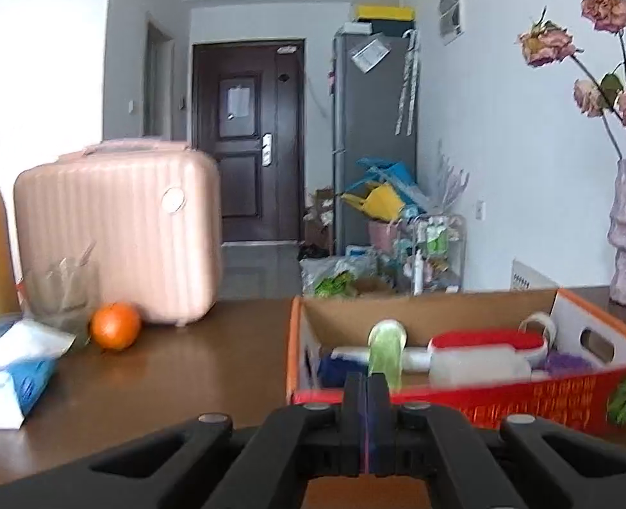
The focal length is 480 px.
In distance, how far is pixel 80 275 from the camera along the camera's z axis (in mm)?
592

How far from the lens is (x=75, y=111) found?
8.387 ft

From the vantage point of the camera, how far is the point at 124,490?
0.065 m

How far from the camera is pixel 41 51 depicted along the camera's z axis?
8.061 feet

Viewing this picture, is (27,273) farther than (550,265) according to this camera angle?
No

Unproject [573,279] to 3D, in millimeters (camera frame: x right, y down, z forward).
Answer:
(758, 72, 1249)

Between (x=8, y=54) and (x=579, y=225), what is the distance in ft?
10.677

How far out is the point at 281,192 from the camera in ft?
16.275

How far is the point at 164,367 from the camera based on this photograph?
1.695 feet

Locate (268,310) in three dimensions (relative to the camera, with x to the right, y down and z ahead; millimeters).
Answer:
(-66, 82, 705)

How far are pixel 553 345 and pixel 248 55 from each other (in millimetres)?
4771

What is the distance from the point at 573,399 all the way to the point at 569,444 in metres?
0.302

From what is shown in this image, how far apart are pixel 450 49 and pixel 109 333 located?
234.7cm

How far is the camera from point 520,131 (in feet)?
5.174

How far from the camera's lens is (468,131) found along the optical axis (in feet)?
6.996

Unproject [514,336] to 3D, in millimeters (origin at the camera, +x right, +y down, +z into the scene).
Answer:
(219, 90, 484)

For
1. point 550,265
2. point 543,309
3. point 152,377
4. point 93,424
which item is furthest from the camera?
point 550,265

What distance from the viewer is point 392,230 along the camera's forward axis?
2637mm

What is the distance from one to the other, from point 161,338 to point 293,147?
443.3 centimetres

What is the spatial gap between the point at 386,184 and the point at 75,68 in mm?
2049

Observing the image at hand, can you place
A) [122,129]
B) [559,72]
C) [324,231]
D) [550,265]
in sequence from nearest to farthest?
[559,72] < [550,265] < [122,129] < [324,231]

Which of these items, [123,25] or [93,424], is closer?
[93,424]

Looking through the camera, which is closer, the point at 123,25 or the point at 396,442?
the point at 396,442
